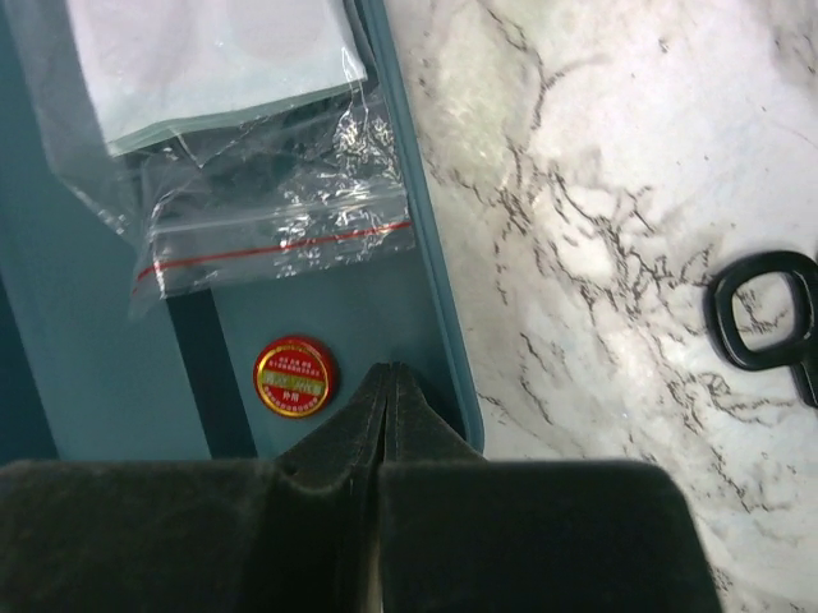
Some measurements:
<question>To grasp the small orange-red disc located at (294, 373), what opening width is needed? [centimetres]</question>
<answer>2.7 centimetres</answer>
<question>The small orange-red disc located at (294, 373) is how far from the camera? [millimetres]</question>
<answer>162 millimetres</answer>
